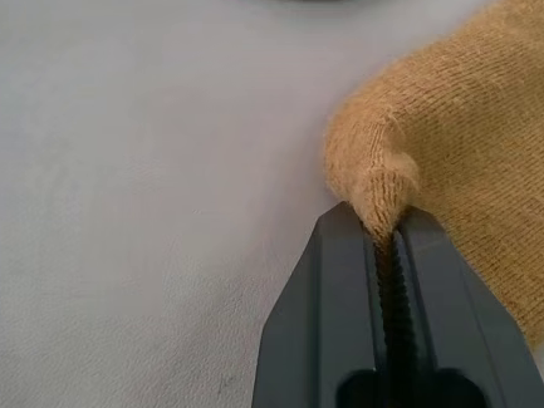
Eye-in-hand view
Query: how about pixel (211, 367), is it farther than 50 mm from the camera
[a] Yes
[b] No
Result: [a] Yes
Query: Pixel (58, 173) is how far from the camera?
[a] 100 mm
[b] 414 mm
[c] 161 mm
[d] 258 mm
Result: [a] 100 mm
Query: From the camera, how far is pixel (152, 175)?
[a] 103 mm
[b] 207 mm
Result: [a] 103 mm
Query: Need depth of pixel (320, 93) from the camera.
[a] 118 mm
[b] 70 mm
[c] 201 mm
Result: [a] 118 mm
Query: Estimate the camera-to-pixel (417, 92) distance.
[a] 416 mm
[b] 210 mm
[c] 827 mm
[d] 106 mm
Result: [d] 106 mm
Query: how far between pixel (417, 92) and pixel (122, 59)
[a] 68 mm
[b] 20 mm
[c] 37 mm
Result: [a] 68 mm
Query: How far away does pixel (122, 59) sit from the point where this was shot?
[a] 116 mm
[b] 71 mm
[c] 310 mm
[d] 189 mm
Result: [a] 116 mm
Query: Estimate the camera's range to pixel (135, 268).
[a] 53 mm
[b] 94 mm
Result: [b] 94 mm
